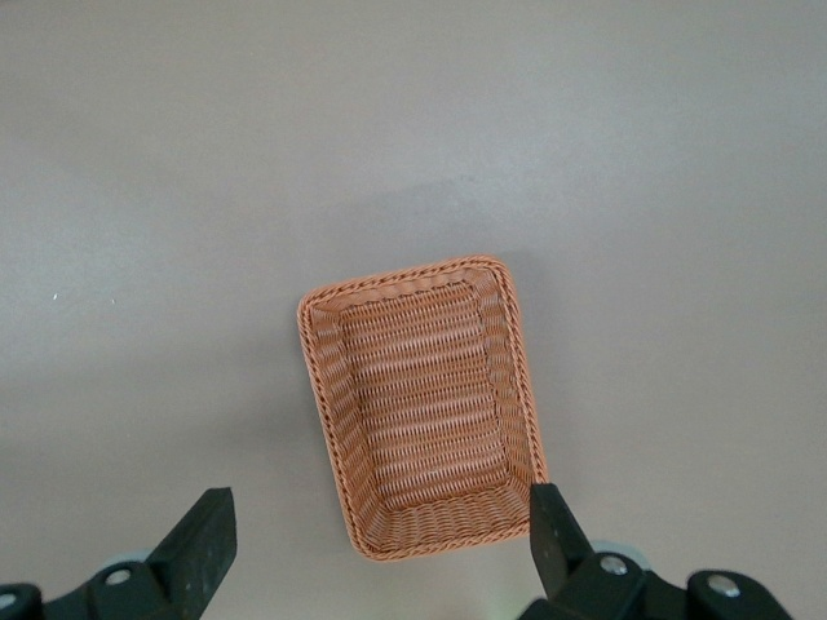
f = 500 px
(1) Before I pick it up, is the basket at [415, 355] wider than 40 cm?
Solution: No
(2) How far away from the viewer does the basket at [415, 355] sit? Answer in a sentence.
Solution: From the lens, the basket at [415, 355] is about 62.3 cm away.
